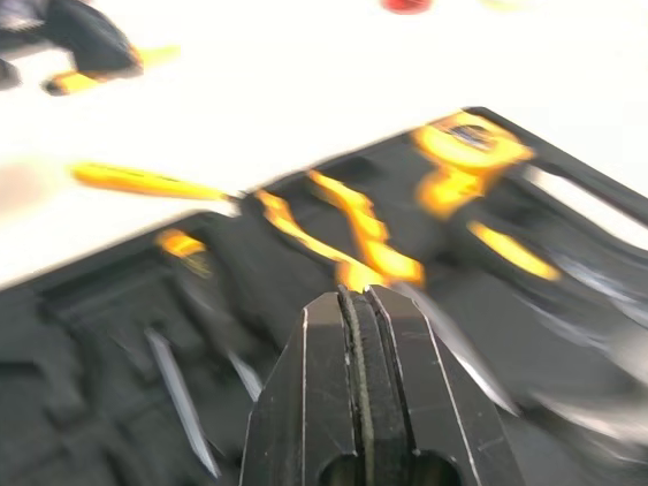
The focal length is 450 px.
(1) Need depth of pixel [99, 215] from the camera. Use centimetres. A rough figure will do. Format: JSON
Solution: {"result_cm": 26}
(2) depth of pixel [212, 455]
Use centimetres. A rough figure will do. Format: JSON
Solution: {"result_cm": 16}
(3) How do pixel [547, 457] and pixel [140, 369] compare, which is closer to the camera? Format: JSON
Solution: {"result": "pixel [547, 457]"}
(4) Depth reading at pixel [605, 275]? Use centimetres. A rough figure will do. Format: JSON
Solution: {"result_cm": 20}
